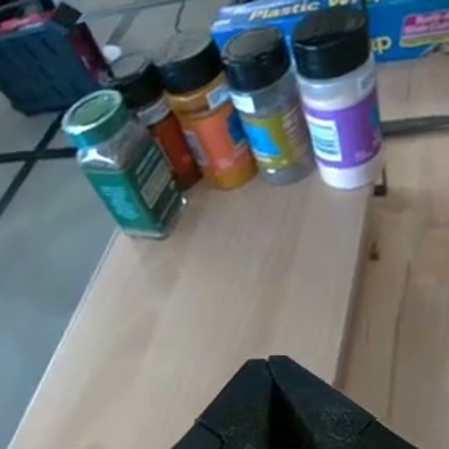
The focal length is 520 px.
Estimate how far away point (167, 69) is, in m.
0.336
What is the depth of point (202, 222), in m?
0.394
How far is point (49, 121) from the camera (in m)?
2.363
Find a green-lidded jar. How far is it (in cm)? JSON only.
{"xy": [121, 159], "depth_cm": 34.3}
